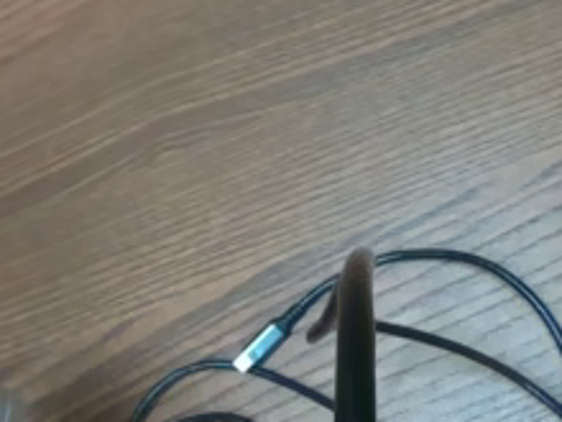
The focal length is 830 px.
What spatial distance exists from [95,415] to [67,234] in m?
0.102

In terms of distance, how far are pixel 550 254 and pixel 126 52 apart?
0.868 feet

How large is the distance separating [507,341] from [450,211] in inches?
2.78

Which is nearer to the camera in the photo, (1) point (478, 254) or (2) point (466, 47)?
(1) point (478, 254)

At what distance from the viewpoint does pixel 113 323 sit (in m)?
0.451

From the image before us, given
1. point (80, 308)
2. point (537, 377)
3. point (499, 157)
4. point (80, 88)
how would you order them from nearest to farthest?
point (537, 377)
point (499, 157)
point (80, 308)
point (80, 88)

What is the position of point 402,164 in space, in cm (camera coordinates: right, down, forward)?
(6.4, -2.3, 42.5)

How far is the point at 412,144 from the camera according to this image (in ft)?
1.396

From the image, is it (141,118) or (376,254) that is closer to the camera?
(376,254)

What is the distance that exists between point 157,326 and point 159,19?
17.7 cm

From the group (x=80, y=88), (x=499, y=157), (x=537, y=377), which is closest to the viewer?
(x=537, y=377)

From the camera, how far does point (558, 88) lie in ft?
1.344

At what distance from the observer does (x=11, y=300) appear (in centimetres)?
47.3

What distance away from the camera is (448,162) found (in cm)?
41.7

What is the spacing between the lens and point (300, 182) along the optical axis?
0.439 m

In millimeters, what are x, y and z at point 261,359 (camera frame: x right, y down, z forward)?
(-8, 75, 420)

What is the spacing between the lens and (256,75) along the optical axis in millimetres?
463

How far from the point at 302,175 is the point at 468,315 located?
0.114 metres

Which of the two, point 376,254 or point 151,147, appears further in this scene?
point 151,147

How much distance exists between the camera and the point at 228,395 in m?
0.422

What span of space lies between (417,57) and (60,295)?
23.2 centimetres

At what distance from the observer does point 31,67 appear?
509mm

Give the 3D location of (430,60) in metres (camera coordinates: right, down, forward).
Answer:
(0.080, -0.079, 0.434)
